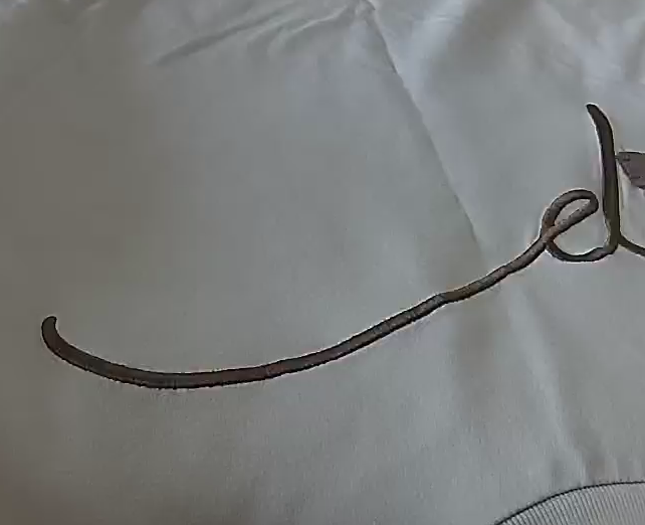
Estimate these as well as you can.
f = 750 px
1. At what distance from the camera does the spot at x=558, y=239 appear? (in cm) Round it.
22 centimetres.
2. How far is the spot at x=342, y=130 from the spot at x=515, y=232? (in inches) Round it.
3 inches.
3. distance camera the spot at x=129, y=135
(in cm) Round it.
23 centimetres.
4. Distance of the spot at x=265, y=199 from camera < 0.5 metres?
Yep.
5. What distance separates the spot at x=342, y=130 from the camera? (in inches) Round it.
10 inches.
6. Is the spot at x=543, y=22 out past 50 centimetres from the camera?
Nope.
